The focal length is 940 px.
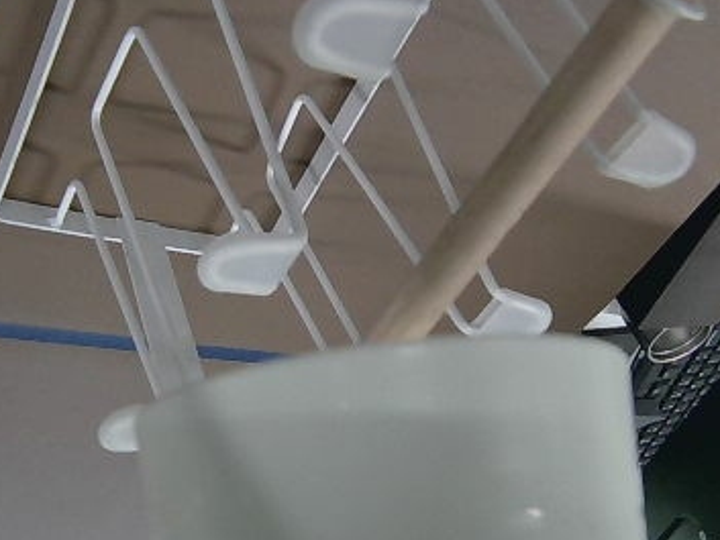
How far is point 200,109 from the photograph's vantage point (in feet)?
1.28

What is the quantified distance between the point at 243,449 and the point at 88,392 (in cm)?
40.3

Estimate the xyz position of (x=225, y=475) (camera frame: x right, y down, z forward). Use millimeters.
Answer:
(-17, 26, 119)

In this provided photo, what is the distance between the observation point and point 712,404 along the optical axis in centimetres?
66.2

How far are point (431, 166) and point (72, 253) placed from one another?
0.17m

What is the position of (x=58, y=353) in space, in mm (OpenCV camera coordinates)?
(-151, 42, 467)

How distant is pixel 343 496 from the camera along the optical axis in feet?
0.37

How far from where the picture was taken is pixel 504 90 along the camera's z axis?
1.443 ft

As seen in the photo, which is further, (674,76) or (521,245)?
(521,245)

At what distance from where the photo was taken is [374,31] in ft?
0.65

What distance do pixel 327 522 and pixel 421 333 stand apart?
140mm

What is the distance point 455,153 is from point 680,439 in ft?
1.14

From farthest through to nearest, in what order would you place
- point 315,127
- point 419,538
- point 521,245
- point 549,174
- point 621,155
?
point 521,245
point 315,127
point 621,155
point 549,174
point 419,538

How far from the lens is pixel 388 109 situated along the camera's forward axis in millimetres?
424

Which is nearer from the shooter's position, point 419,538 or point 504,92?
point 419,538

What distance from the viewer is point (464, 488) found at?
0.11 metres

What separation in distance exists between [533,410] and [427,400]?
0.047 ft

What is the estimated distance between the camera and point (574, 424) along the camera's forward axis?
0.12 meters

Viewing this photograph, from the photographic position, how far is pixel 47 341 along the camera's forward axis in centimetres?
45.9

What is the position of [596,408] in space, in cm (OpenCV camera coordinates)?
(3.1, 1.8, 12.5)

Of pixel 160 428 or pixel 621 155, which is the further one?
pixel 621 155

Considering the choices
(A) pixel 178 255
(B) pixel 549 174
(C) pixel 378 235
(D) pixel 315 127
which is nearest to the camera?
(B) pixel 549 174

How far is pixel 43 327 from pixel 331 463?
370 millimetres
